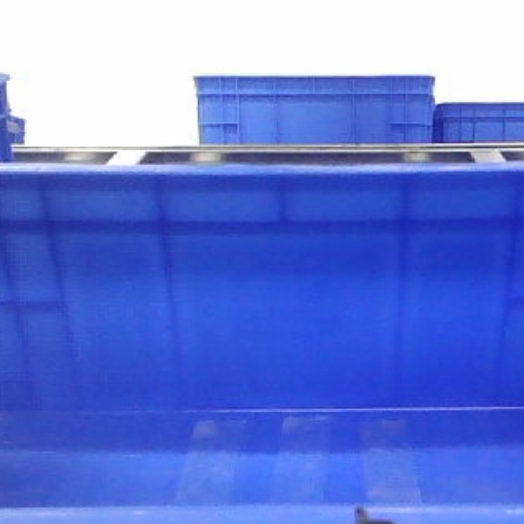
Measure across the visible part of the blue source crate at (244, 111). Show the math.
Actual span ≈ 42.6 cm
Opposite edges: (198, 109), (432, 109)
Span in pixels = 432 - 198 = 234 px
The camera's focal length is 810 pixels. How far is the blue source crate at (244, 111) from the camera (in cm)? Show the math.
Distance from the camera = focal length · actual span / span in pixels = 810 · 42.6 / 234 = 147.5 cm
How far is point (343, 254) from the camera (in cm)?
47.5
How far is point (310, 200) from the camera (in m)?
0.459
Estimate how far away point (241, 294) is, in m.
0.485
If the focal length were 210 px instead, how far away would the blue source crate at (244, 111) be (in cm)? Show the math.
Distance from the camera = focal length · actual span / span in pixels = 210 · 42.6 / 234 = 38.2 cm
